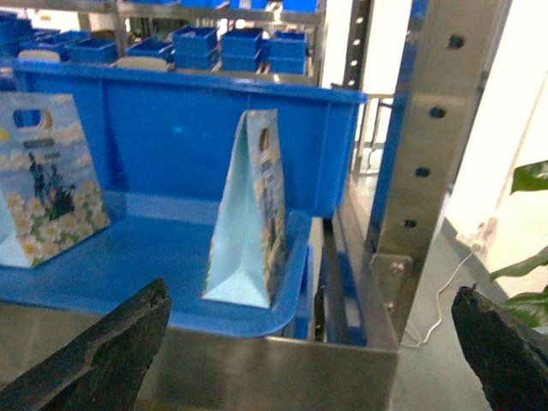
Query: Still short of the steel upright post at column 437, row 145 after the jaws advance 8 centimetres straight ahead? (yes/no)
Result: Yes
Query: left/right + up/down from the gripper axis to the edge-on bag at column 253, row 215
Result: Left 3.5 centimetres, down 6.8 centimetres
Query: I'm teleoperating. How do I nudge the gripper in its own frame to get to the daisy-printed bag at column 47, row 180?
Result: Left 24.4 centimetres, down 7.0 centimetres, forward 22.5 centimetres
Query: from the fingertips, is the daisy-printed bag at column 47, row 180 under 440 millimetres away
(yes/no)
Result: Yes
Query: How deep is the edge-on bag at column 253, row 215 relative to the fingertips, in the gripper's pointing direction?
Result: 15.7 centimetres
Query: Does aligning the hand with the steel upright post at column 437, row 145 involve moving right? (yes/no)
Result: Yes
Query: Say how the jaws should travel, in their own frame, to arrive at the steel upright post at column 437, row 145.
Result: Right 11.4 centimetres, down 2.3 centimetres, forward 19.5 centimetres
